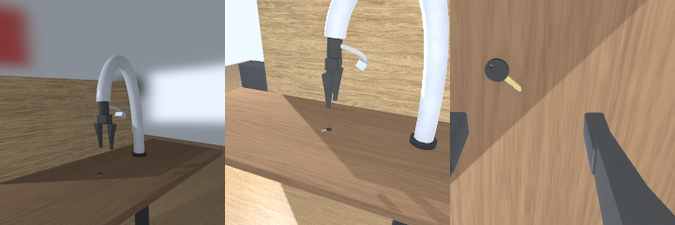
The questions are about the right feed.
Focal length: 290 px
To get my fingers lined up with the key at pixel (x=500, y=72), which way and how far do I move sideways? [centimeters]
3.1 to the left
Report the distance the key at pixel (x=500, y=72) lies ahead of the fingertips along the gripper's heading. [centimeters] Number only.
11.9
